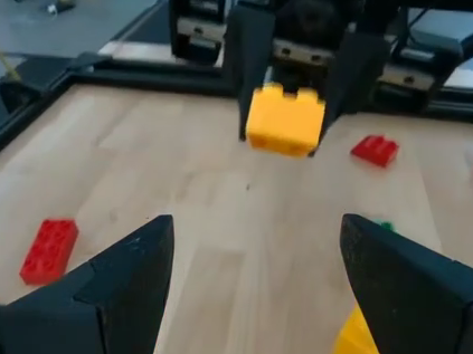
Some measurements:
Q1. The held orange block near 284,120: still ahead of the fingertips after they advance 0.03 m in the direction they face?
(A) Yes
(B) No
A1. A

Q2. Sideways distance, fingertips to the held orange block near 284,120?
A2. right 0.7 in

